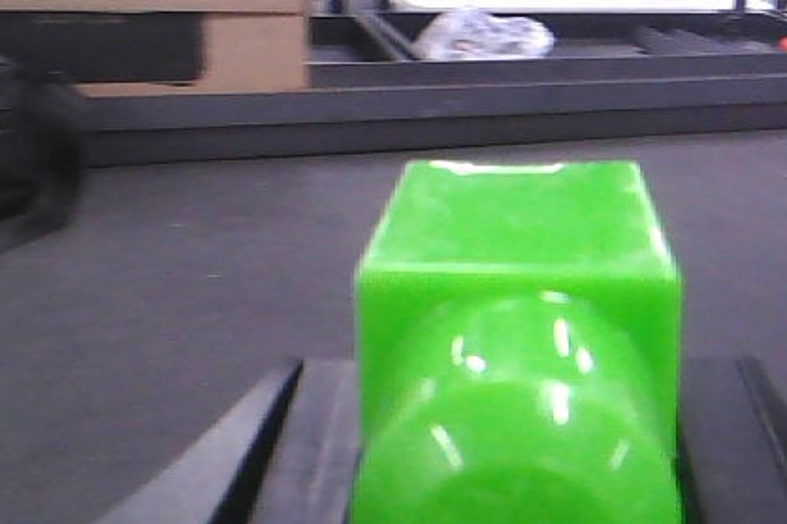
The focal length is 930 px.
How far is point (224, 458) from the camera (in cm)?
9.6
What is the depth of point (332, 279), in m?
0.773
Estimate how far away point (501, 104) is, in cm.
109.8
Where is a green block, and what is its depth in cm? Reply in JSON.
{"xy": [516, 515], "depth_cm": 8.1}
